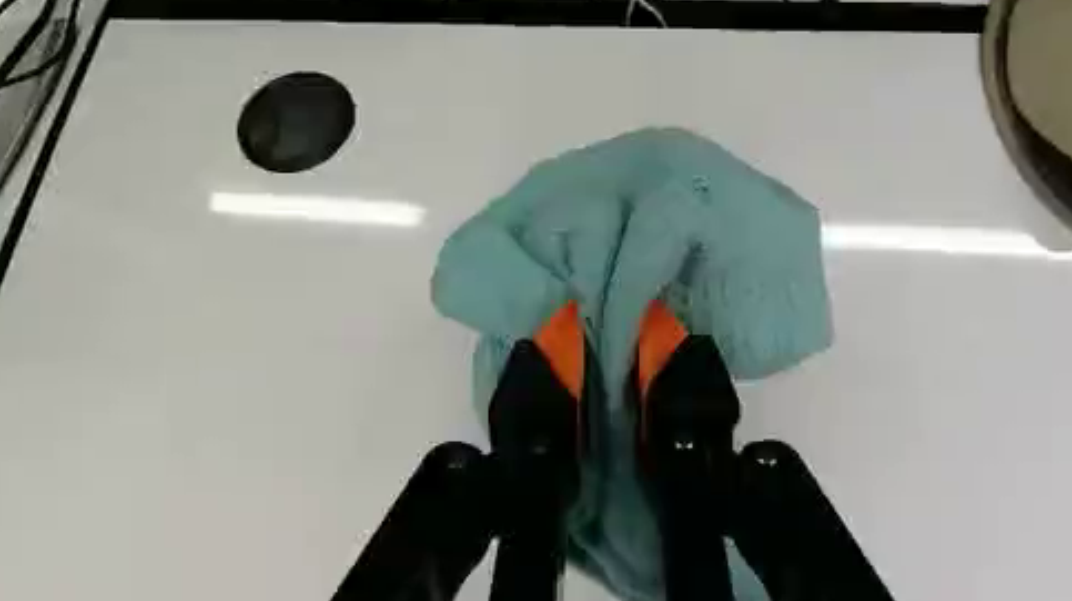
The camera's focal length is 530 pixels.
For the round black disc to be deleted by the crop, which half of the frame should be trimmed off, left or right? Left
If the goal is to get the round black disc farther from the photo's vertical midline, should I tap its left or right side? Right
